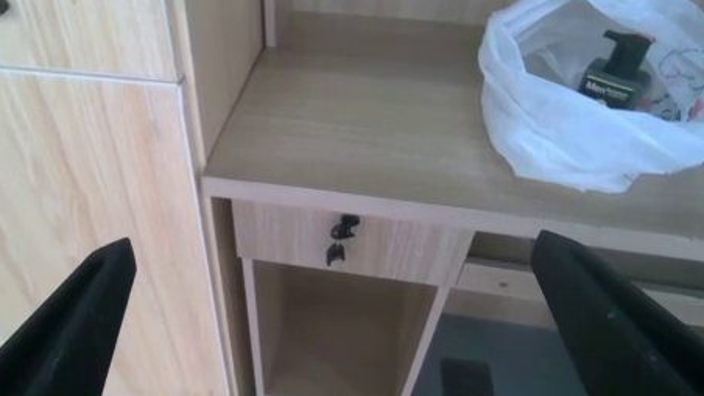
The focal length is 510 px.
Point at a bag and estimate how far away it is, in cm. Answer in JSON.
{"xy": [572, 142], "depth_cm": 48.9}
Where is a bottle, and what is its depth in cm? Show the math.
Position in the image: (614, 83)
Edge pixels: (601, 59), (649, 83)
Apparent size = √((649 - 601)² + (83 - 59)²) = 54 px
Actual size ≈ 5.2 cm
Distance = focal length · actual size / apparent size = 510 · 5.2 / 54 = 49.1 cm
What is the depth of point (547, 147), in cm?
50.0
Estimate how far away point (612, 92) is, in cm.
51.7
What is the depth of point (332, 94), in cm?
64.4
